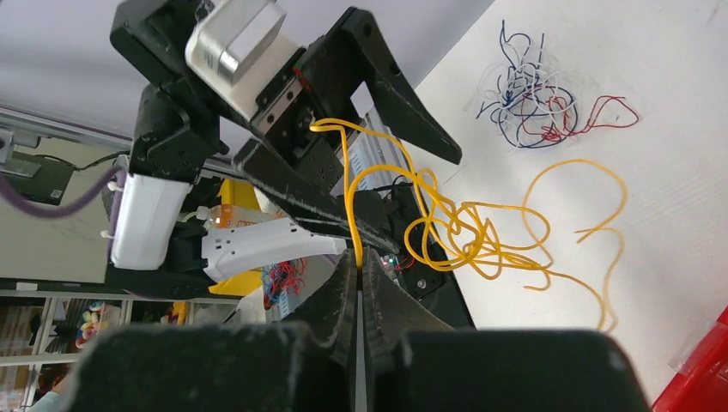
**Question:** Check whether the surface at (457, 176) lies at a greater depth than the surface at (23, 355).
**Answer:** no

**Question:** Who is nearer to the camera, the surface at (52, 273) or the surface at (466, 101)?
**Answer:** the surface at (466, 101)

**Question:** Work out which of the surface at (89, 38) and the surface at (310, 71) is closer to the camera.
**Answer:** the surface at (310, 71)

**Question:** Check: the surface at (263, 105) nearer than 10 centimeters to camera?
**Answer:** no

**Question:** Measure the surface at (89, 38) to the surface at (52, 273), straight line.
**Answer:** about 228.5 centimeters

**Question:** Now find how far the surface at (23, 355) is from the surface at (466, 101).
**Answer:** about 274.1 centimeters

